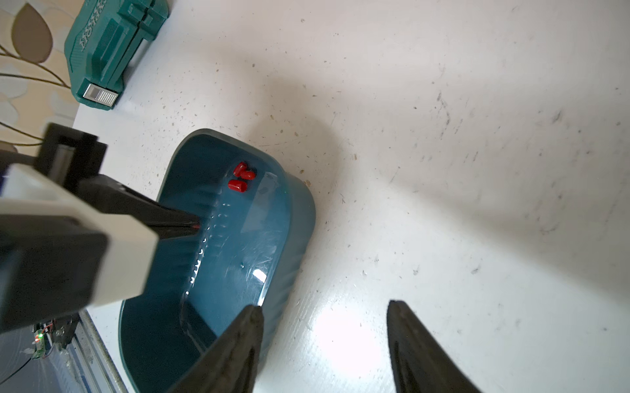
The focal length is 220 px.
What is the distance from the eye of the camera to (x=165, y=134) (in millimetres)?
342

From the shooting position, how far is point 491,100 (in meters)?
0.165

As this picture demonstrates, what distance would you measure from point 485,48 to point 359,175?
0.131 m

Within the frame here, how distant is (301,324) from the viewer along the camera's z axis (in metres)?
0.210

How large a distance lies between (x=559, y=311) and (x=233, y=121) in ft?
1.091

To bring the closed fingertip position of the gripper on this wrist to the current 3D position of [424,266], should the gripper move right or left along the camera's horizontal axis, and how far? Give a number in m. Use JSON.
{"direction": "right", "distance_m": 0.083}

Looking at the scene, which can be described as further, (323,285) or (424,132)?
(323,285)

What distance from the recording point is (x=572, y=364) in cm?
13.3

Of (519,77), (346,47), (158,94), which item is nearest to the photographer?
(519,77)

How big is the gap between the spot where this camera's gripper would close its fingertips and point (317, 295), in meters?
0.118

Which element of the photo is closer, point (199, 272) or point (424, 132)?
point (424, 132)

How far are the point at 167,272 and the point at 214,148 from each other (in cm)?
15.1

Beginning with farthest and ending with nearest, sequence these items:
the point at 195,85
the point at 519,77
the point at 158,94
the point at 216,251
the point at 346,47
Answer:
the point at 158,94
the point at 195,85
the point at 216,251
the point at 346,47
the point at 519,77

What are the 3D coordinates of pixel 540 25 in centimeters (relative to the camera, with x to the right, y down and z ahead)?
(16.0, -11.3, 15.8)

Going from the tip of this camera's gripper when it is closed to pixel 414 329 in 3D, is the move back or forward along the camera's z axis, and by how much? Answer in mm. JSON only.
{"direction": "back", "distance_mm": 17}

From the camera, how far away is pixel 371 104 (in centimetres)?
20.5

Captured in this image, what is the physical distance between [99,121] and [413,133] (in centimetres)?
59.2

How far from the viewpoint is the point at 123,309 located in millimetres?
239

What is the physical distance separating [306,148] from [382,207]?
94 mm

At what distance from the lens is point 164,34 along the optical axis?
1.232ft

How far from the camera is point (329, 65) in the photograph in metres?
0.228

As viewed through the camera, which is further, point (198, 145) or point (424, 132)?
point (198, 145)

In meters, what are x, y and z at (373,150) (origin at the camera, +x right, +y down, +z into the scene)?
(0.051, -0.036, 0.199)

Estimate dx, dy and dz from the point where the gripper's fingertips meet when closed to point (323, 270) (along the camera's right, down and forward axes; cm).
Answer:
(0.5, 1.6, 11.2)

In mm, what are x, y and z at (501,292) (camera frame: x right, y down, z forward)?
(126, 63, 151)

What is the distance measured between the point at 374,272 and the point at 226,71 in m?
0.296

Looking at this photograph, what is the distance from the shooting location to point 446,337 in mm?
161
